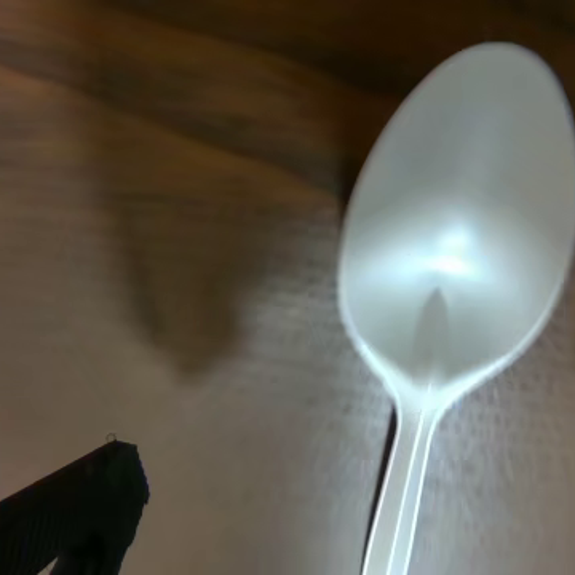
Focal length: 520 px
How far should the hand move laterally to line up with the white plastic spoon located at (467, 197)? Answer in a sentence.
Centering the tool tip on the white plastic spoon calls for a sideways translation of 1.7 cm to the right.
vertical offset of the white plastic spoon from the tool axis in the gripper's own frame? Answer in a sentence.
Relative to where the jaws point in the wrist view, the white plastic spoon is 5.0 cm up.
At what distance from the camera does the white plastic spoon appear? Answer in a sentence.
In this image, the depth of the white plastic spoon is roughly 7.8 cm.
